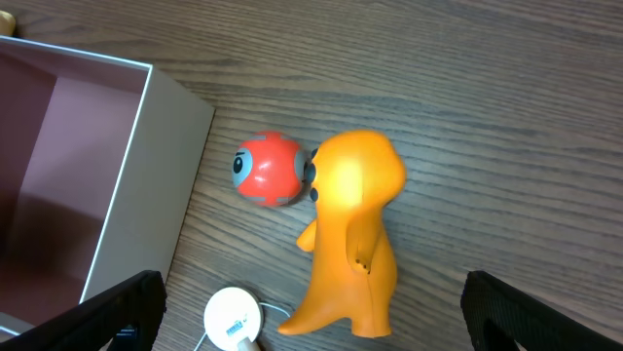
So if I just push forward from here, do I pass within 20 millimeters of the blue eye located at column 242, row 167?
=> no
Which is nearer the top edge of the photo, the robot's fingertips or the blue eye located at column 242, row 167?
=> The blue eye located at column 242, row 167 is closer to the top edge than the robot's fingertips.
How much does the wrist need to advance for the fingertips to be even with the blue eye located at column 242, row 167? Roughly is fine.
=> About 14 centimeters, forward only.
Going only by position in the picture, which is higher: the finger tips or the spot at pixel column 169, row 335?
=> In the picture, the finger tips appear higher than the spot at pixel column 169, row 335.
